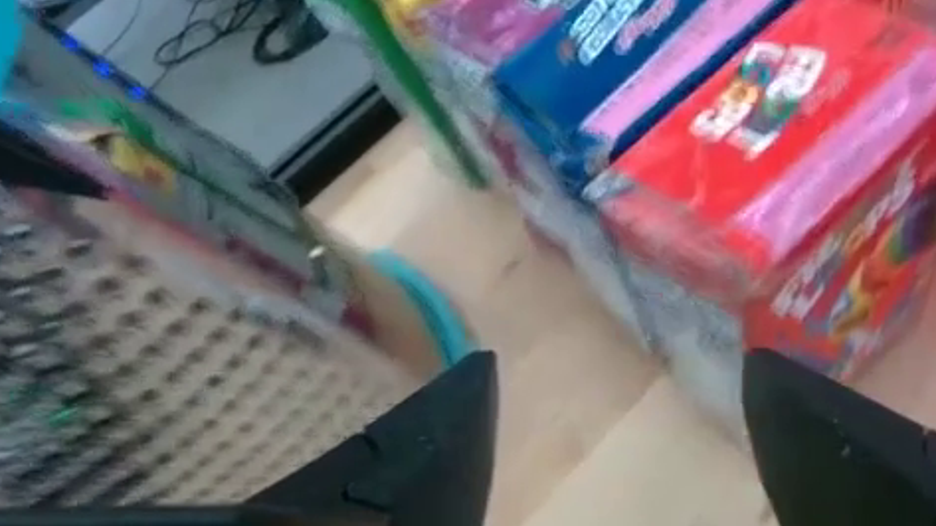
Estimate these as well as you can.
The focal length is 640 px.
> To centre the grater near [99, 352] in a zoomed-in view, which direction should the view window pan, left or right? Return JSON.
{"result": "left"}
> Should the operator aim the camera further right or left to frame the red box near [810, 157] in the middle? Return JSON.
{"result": "right"}
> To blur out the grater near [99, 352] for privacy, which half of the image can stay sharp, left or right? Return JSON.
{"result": "right"}
